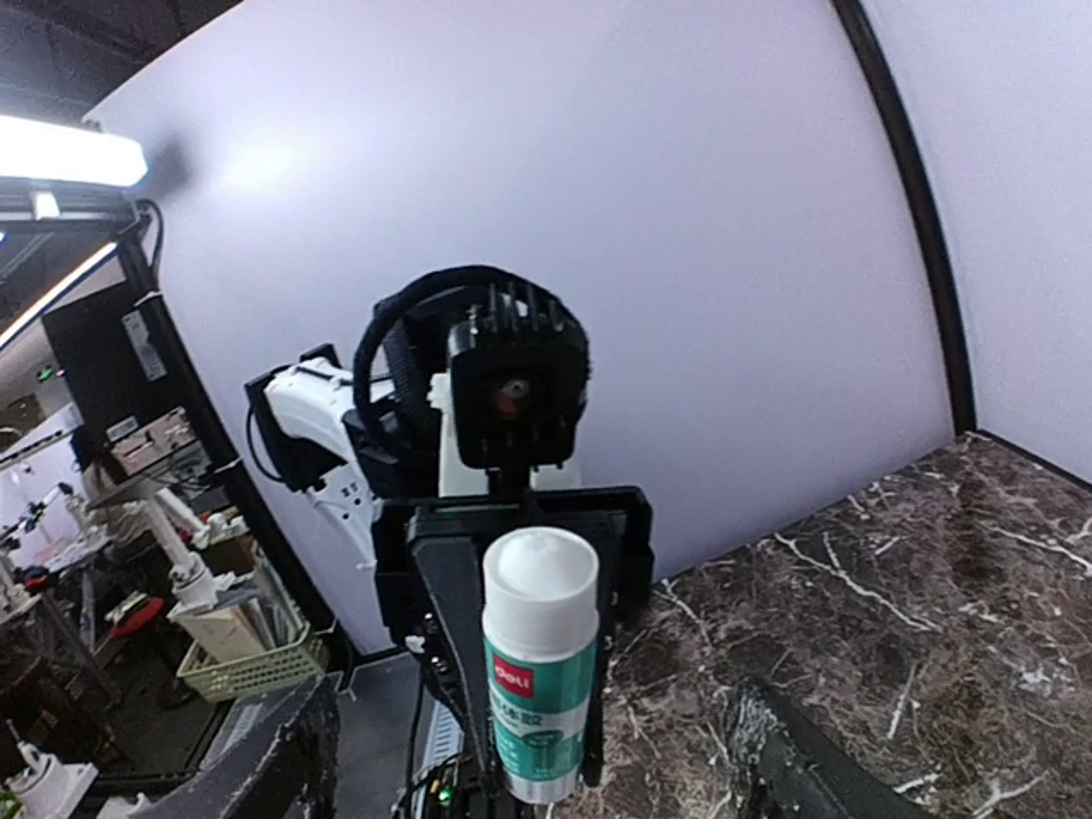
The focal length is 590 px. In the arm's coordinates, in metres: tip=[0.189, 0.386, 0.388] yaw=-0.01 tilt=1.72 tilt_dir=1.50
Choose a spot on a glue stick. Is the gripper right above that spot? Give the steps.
Glue stick: pixel (541, 683)
Spot straight below the gripper: below the image
Gap right in the image ~ -0.001 m
Gap up in the image ~ 0.013 m
Image right, in the arm's axes = (cos(yaw), sin(yaw)) = (cos(-0.01), sin(-0.01)) = (1.000, -0.010)
Image up, in the arm's axes = (-sin(yaw), cos(yaw)) = (0.010, 1.000)
Move = gap right * image right + gap up * image up = -0.001 * (1.000, -0.010) + 0.013 * (0.010, 1.000) = (-0.001, 0.013) m
New position = tip + move = (0.189, 0.386) + (-0.001, 0.013) = (0.188, 0.399) m
Distance to move = sqrt((-0.001)**2 + 0.013**2) = 0.013 m
Lined up (within 0.02 m)? 0.013 < 0.02, so yes
